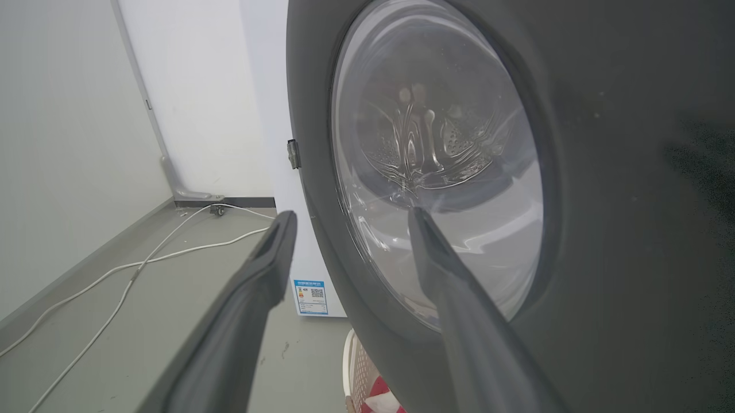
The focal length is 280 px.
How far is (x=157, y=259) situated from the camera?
0.957m

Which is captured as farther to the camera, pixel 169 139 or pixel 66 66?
pixel 169 139

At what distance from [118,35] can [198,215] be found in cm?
71.1

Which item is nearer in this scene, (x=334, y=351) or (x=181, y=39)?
(x=334, y=351)

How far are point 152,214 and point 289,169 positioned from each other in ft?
3.101

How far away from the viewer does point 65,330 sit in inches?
27.53

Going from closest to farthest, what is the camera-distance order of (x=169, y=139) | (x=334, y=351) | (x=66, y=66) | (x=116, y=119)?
(x=334, y=351) → (x=66, y=66) → (x=116, y=119) → (x=169, y=139)

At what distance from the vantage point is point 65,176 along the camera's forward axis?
774 mm

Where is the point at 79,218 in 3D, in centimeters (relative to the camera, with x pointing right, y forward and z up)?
(-86.6, 82.1, -5.8)

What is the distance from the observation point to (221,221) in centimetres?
116.7

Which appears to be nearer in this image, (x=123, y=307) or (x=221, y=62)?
(x=123, y=307)

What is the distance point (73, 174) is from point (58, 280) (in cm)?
30.9

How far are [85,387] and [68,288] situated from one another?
0.415 metres

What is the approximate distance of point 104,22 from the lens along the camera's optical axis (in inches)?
34.13

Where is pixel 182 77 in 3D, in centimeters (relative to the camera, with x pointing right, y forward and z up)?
(-66.8, 101.2, 44.9)

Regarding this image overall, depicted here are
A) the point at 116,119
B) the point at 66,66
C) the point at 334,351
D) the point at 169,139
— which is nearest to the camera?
the point at 334,351

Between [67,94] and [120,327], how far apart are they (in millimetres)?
680

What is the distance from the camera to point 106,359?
0.630m

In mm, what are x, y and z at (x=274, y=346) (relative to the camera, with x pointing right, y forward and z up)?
(-209, 652, -344)

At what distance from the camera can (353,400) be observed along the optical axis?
1.369ft

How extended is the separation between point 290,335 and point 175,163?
0.934 m

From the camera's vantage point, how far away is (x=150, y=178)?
1.091 m

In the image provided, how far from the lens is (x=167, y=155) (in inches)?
45.60
